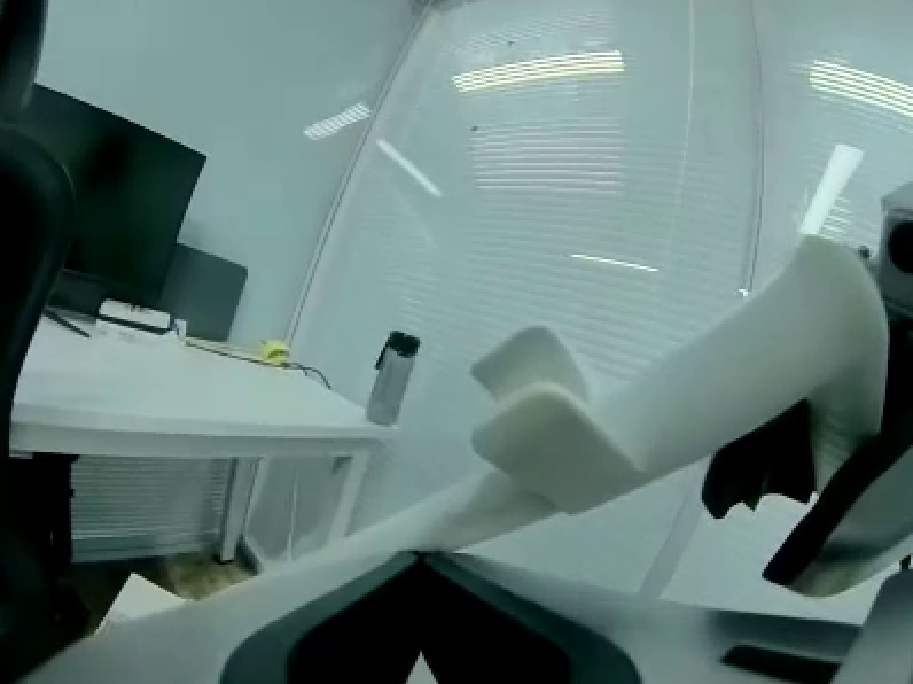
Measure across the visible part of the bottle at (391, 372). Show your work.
Real size ≈ 20.4 cm
Opposite edges: (376, 424), (404, 334)
Size in pixels = √((404 − 376)² + (424 − 334)²) = 94 px
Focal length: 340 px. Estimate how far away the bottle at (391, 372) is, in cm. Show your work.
Depth = focal length × real size / size in pixels = 340 × 20.4 / 94 = 73.8 cm
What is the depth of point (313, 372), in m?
1.052
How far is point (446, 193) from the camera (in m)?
0.869
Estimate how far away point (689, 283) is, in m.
0.520
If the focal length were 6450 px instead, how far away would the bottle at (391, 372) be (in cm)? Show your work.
Depth = focal length × real size / size in pixels = 6450 × 20.4 / 94 = 1399.8 cm
